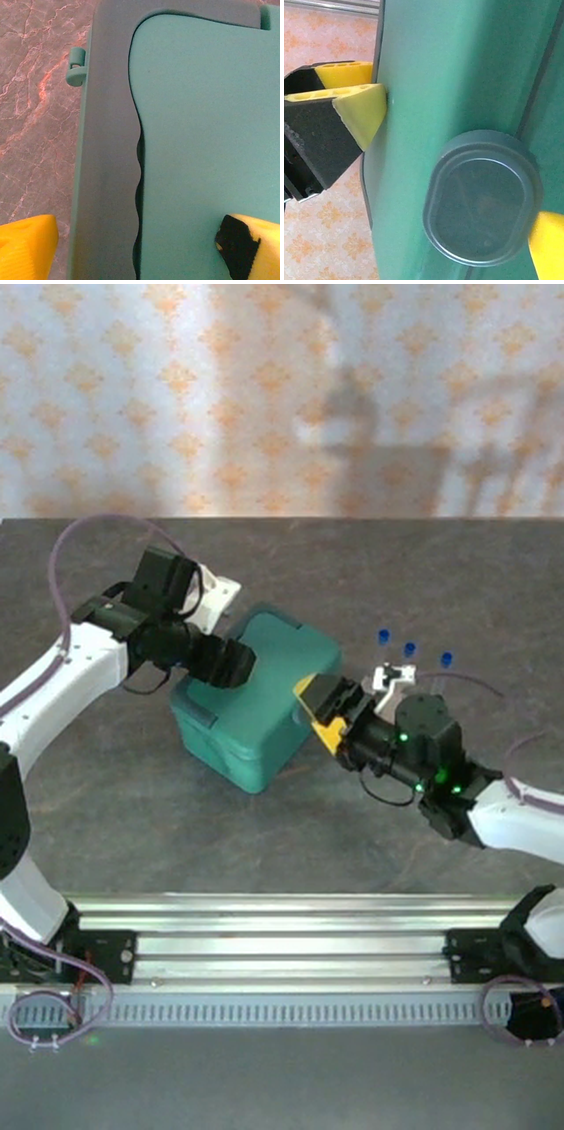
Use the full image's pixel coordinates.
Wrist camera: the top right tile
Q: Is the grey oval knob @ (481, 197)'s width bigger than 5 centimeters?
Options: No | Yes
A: No
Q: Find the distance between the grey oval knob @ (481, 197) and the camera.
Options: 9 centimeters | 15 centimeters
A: 9 centimeters
